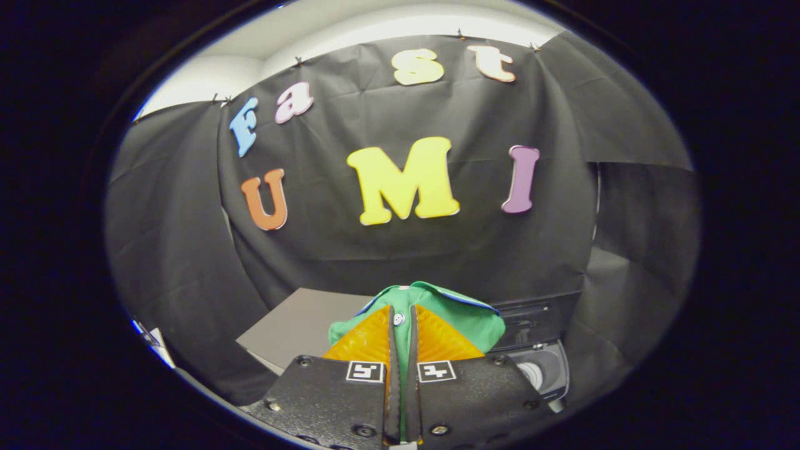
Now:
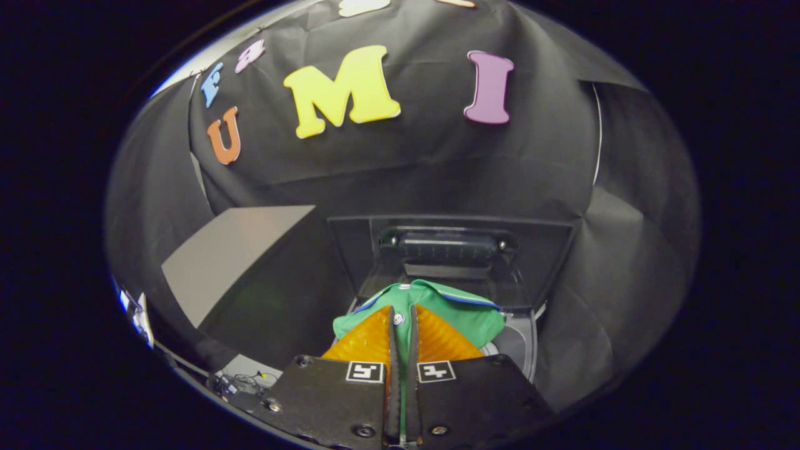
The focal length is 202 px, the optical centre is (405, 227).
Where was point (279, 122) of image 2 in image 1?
[337, 200]
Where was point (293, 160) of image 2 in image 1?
[351, 242]
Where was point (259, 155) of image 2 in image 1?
[310, 230]
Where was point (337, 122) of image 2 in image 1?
[403, 215]
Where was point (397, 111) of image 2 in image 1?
[457, 210]
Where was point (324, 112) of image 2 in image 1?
[390, 203]
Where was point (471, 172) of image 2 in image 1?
[503, 252]
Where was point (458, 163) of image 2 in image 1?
[494, 246]
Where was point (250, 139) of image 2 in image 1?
[300, 210]
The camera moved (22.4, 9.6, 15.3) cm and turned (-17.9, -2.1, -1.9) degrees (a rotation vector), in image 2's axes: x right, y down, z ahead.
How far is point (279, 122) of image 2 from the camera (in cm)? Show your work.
Match in image 1: (337, 200)
Lens distortion: too large to triangulate
Depth by eye: about 50.9 cm
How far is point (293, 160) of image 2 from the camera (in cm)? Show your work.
Match in image 1: (351, 242)
Lens distortion: too large to triangulate
Depth by eye: about 61.7 cm
